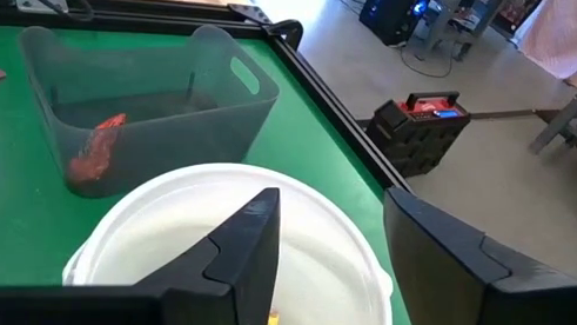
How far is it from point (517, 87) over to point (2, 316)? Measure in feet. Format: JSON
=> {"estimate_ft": 13.5}
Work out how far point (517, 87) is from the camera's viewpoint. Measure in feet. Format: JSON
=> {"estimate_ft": 11.3}
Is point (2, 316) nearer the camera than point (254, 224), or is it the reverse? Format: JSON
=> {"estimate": "point (2, 316)"}
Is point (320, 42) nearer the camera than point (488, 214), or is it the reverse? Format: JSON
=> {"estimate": "point (488, 214)"}
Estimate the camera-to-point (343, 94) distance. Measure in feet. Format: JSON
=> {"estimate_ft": 7.3}
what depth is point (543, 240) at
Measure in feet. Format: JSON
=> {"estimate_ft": 6.4}
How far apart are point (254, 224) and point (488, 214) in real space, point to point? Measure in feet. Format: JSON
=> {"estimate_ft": 7.1}
